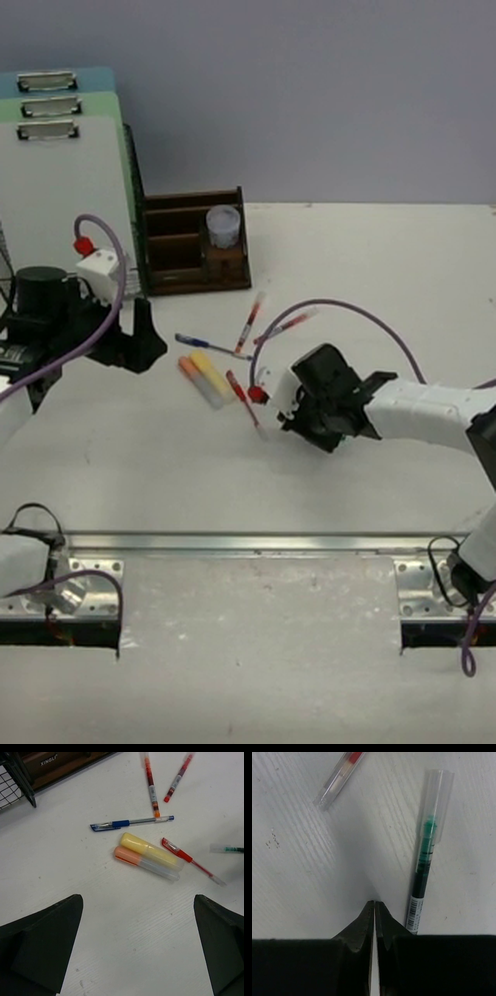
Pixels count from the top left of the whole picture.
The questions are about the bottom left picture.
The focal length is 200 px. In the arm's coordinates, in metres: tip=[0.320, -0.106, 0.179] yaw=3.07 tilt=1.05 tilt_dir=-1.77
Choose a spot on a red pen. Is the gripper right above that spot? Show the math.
Red pen: pixel (187, 859)
Going straight down, the gripper lands at: (117, 903)
Error right in the picture ≈ 0.123 m
Error up in the picture ≈ 0.078 m
Picture right, in the arm's axes = (cos(yaw), sin(yaw)) = (cos(3.07), sin(3.07)) = (-0.997, 0.072)
Picture up, in the arm's axes = (-sin(yaw), cos(yaw)) = (-0.072, -0.997)
Move = error right · picture right + error up · picture up = 0.123 · (-0.997, 0.072) + 0.078 · (-0.072, -0.997) = (-0.128, -0.069) m
Target = tip + move = (0.320, -0.106) + (-0.128, -0.069) = (0.192, -0.175) m
Distance to move = √((-0.128)² + (-0.069)²) = 0.145 m
Lined up (within 0.02 m)? 0.145 ≥ 0.02, so no
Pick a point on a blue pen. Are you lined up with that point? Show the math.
Blue pen: pixel (129, 822)
Going straight down, the gripper lands at: (117, 903)
Error right in the picture ≈ 0.017 m
Error up in the picture ≈ 0.138 m
Picture right, in the arm's axes = (cos(yaw), sin(yaw)) = (cos(3.07), sin(3.07)) = (-0.997, 0.072)
Picture up, in the arm's axes = (-sin(yaw), cos(yaw)) = (-0.072, -0.997)
Move = error right · picture right + error up · picture up = 0.017 · (-0.997, 0.072) + 0.138 · (-0.072, -0.997) = (-0.027, -0.136) m
Target = tip + move = (0.320, -0.106) + (-0.027, -0.136) = (0.293, -0.242) m
Distance to move = √((-0.027)² + (-0.136)²) = 0.139 m
Lined up (within 0.02 m)? 0.139 ≥ 0.02, so no
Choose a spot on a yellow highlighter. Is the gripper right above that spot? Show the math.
Yellow highlighter: pixel (148, 852)
Going straight down, the gripper lands at: (117, 903)
Error right in the picture ≈ 0.050 m
Error up in the picture ≈ 0.084 m
Picture right, in the arm's axes = (cos(yaw), sin(yaw)) = (cos(3.07), sin(3.07)) = (-0.997, 0.072)
Picture up, in the arm's axes = (-sin(yaw), cos(yaw)) = (-0.072, -0.997)
Move = error right · picture right + error up · picture up = 0.050 · (-0.997, 0.072) + 0.084 · (-0.072, -0.997) = (-0.056, -0.080) m
Target = tip + move = (0.320, -0.106) + (-0.056, -0.080) = (0.264, -0.186) m
Distance to move = √((-0.056)² + (-0.080)²) = 0.098 m
Lined up (within 0.02 m)? 0.098 ≥ 0.02, so no
